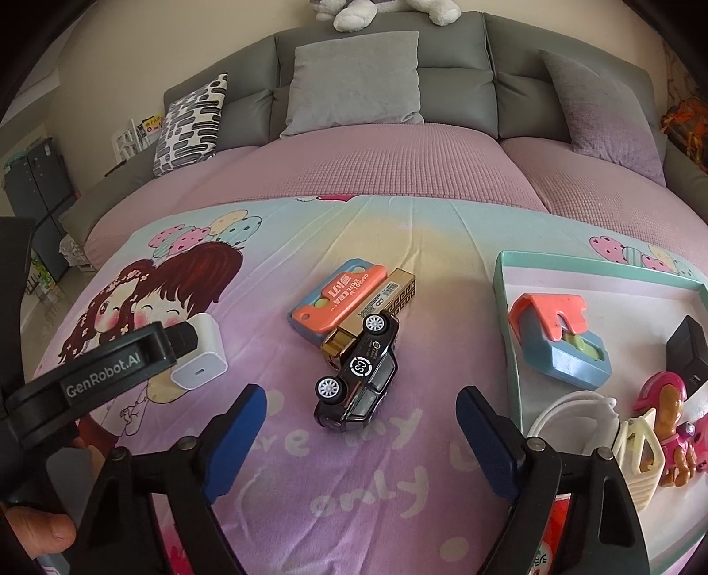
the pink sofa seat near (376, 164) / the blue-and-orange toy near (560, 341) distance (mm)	384
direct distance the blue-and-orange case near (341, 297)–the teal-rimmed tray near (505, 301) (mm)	103
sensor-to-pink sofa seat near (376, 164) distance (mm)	389
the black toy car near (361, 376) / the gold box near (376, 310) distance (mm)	48
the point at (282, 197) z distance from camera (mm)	373
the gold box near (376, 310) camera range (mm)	165
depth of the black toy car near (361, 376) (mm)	130
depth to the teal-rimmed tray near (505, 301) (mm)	145
